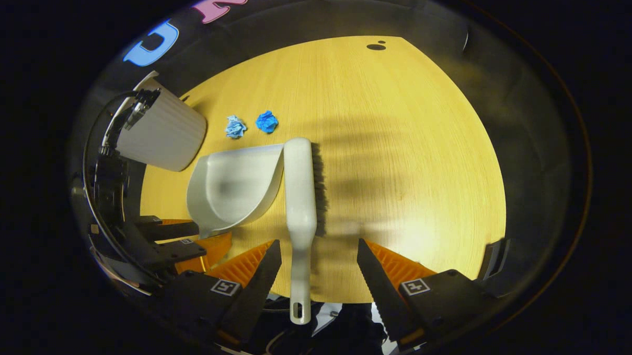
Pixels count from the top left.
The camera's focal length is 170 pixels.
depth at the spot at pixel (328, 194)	22.8 cm
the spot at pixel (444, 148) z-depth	20.2 cm
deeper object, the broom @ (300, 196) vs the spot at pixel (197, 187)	the spot at pixel (197, 187)
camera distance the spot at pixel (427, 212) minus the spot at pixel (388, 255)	7.5 cm
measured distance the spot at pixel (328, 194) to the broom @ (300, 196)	5.7 cm
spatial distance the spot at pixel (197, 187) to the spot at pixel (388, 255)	31.4 cm
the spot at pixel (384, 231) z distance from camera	19.6 cm
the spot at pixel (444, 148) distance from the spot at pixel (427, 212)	11.8 cm
